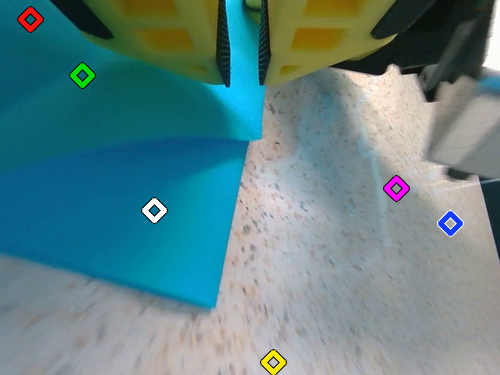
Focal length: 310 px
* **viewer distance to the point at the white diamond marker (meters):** 0.083
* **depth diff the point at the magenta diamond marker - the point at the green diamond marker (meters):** 0.149
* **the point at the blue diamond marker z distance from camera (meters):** 0.316
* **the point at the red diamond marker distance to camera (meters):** 0.071
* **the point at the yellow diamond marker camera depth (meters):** 0.103
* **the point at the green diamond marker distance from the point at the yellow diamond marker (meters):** 0.104
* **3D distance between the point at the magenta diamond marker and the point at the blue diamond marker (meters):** 0.141
